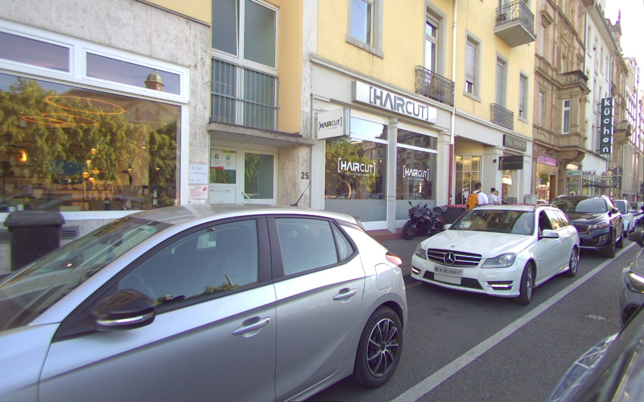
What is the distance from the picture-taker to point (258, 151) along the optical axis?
7976mm

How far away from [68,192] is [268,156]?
5531 mm

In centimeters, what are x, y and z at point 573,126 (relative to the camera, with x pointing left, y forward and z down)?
(-1599, 2080, -425)

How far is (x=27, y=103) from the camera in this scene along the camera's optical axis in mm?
10680

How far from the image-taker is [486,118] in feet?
45.2

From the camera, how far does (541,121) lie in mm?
19719

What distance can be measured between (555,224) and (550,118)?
17294mm

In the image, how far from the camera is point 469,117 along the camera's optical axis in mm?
13112

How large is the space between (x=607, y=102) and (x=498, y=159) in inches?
899

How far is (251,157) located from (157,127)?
2.55 meters

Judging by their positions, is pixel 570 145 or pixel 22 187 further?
pixel 570 145

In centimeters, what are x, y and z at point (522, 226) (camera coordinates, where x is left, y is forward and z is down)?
(-396, 645, 55)

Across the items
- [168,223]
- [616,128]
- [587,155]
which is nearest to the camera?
[168,223]

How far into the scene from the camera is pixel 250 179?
30.9 ft

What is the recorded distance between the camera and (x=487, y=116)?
14.2 meters

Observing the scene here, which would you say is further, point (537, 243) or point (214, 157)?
point (214, 157)

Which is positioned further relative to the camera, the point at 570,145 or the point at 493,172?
the point at 570,145

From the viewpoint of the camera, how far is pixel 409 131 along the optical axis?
1268 centimetres

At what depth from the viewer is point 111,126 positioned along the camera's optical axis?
1169 centimetres

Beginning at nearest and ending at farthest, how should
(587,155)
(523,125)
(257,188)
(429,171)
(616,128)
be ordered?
(257,188)
(429,171)
(523,125)
(587,155)
(616,128)

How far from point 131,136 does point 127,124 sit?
626 mm

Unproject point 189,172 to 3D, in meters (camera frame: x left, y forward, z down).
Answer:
(2.33, 6.05, -0.44)

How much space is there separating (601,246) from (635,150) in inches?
2049
